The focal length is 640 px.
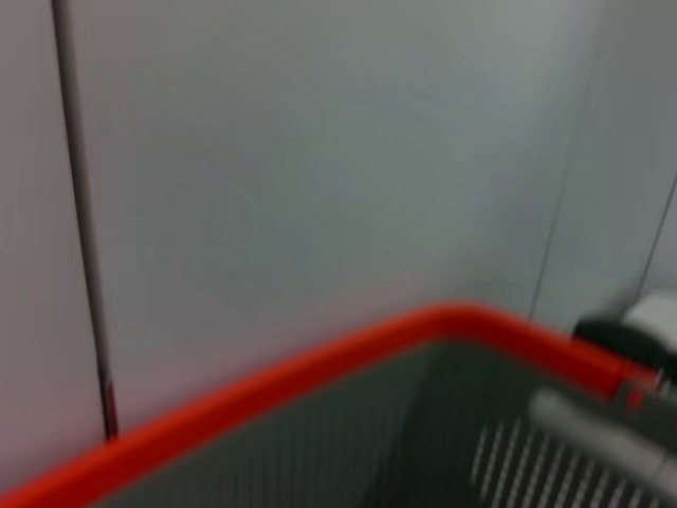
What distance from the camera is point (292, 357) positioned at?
1.254ft

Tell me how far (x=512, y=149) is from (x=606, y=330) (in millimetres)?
191

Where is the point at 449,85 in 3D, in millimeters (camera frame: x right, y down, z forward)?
(70, -104, 389)

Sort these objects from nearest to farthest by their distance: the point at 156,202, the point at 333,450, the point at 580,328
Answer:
the point at 156,202 → the point at 333,450 → the point at 580,328

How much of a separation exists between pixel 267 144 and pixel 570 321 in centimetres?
48.2

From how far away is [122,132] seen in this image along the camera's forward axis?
0.26 m

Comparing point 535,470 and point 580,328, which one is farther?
point 580,328

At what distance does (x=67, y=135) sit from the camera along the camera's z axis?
251 mm

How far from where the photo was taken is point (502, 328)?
417 mm

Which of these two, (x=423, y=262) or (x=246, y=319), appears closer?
(x=246, y=319)

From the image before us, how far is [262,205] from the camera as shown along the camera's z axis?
0.32m

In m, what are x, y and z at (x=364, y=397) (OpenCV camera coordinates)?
(0.021, 0.089, 0.410)

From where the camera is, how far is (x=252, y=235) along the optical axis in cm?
32.6

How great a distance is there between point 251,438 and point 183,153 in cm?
16.3

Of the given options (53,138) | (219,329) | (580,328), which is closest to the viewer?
(53,138)

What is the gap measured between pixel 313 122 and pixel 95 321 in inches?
5.56

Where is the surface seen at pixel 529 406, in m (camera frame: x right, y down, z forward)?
(0.129, 0.097, 0.424)

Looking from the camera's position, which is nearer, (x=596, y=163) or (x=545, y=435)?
(x=545, y=435)

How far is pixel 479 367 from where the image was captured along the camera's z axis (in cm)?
43.6

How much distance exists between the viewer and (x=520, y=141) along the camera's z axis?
0.47 m

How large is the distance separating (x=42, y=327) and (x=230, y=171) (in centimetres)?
10.6

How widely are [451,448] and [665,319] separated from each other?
0.47 metres

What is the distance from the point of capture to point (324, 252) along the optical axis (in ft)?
1.21
